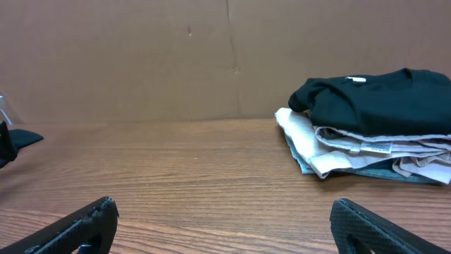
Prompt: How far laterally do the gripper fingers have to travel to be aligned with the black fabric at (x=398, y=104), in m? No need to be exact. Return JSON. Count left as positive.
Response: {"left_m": -0.24}

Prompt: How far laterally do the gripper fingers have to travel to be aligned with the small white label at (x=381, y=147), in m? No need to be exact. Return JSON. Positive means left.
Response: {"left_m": -0.22}

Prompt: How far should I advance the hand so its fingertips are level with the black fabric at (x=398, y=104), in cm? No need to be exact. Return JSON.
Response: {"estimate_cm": 23}

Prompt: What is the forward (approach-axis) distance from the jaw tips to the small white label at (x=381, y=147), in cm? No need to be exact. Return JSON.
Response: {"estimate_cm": 21}

